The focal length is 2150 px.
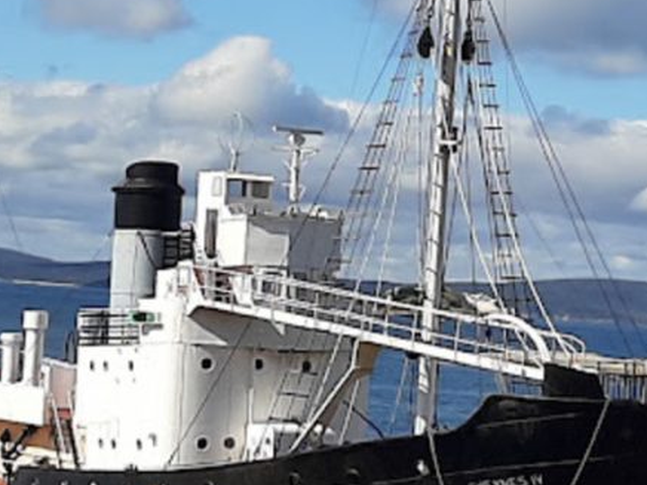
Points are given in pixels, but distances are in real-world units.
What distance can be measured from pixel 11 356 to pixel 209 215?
906 centimetres

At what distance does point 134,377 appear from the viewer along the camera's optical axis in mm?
37788

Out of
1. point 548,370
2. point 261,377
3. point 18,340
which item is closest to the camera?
point 548,370

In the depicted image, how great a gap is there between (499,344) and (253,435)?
5.24 metres

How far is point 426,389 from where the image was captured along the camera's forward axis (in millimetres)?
33722

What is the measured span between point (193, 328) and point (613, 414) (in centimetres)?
844

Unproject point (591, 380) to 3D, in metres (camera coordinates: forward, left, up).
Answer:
(31.36, -3.90, -2.01)

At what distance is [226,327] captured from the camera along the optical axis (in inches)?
1447

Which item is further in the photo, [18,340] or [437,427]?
[18,340]

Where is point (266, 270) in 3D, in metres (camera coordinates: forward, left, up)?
(37.19, 0.99, -0.49)

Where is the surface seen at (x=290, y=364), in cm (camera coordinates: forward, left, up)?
(3738, 58, -211)

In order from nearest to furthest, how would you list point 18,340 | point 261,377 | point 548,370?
1. point 548,370
2. point 261,377
3. point 18,340

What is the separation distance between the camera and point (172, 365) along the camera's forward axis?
121 feet

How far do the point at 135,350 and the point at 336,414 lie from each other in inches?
145

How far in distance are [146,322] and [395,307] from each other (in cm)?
570

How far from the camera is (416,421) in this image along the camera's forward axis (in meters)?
33.9

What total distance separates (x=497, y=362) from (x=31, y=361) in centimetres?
1333

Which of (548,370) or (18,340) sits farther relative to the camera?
(18,340)

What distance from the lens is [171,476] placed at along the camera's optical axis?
3482cm

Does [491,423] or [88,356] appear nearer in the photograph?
[491,423]

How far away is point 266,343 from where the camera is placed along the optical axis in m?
37.0

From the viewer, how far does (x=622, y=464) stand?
3158 cm

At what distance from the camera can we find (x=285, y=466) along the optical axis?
3323 centimetres
